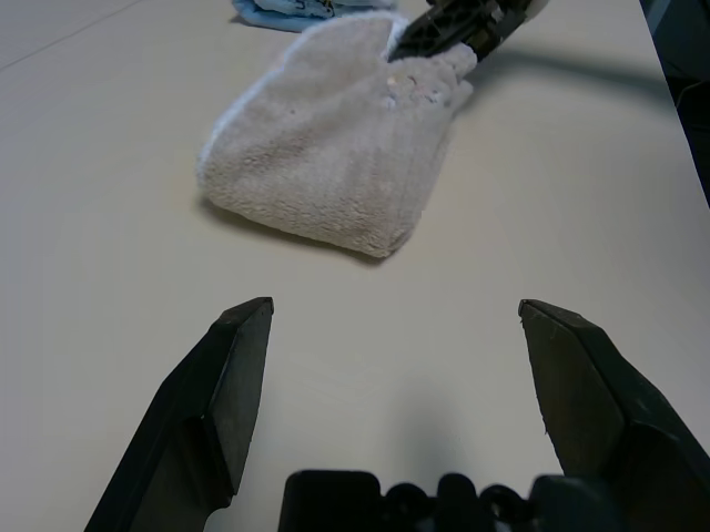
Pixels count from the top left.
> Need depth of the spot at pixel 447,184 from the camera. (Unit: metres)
0.294
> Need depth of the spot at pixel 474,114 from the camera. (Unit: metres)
0.353
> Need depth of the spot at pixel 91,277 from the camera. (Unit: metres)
0.238
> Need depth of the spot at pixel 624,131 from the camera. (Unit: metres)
0.340
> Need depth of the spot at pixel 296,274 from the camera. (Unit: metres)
0.237
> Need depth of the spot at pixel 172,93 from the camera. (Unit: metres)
0.370
